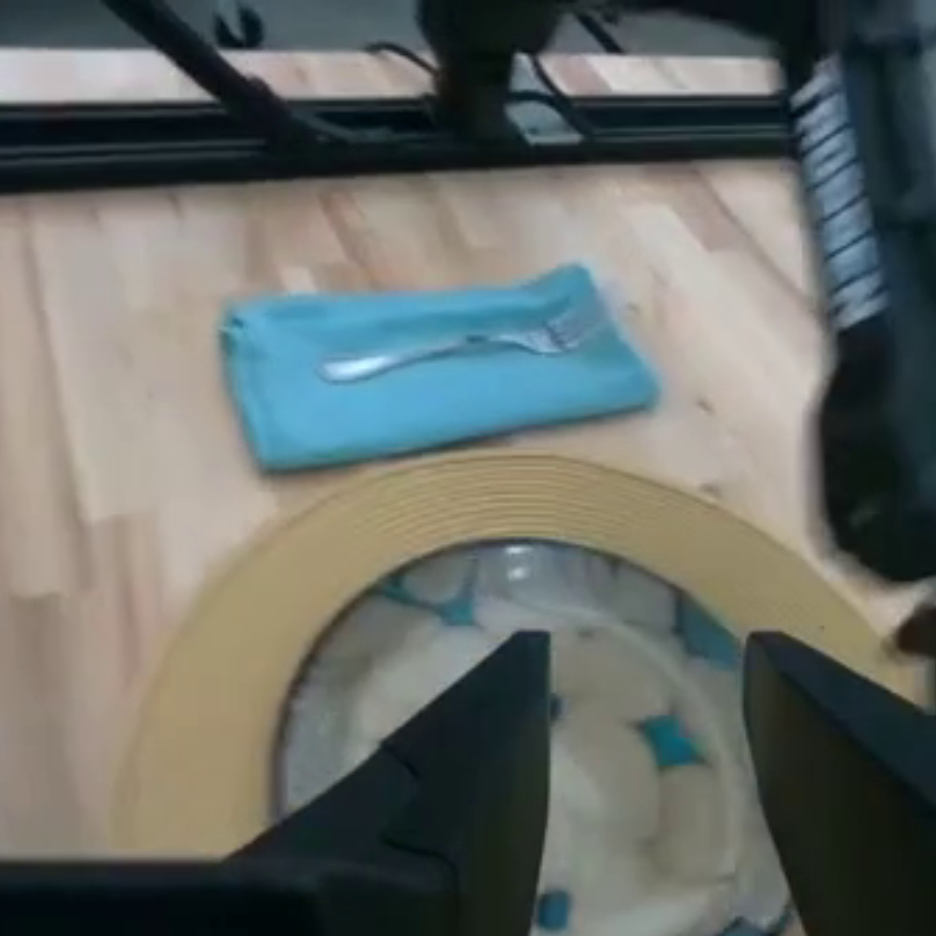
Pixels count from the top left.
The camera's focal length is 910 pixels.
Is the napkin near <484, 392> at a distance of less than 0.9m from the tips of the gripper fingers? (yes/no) Yes.
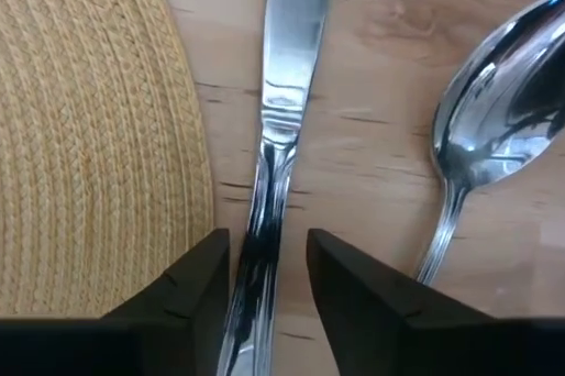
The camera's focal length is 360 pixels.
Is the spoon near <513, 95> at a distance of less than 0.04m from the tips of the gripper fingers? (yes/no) No.
